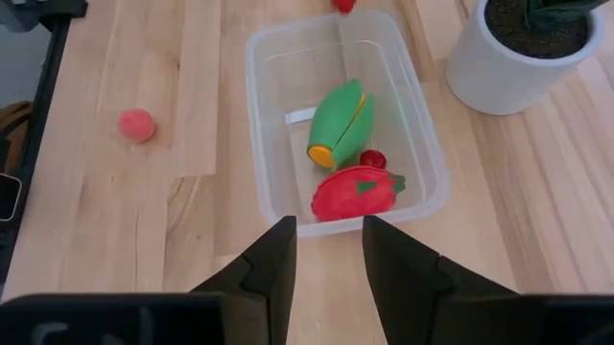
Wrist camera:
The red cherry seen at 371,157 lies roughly 168 mm from the fingertips.
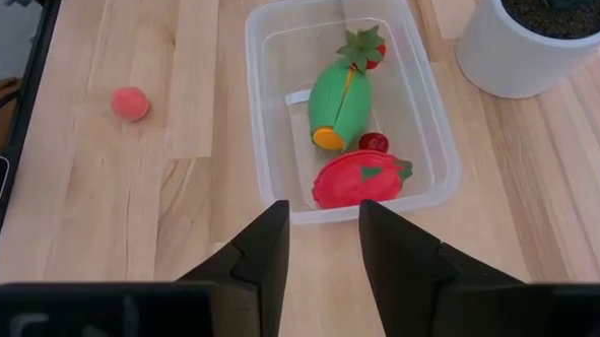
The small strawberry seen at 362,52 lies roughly 193 mm from the fingertips.
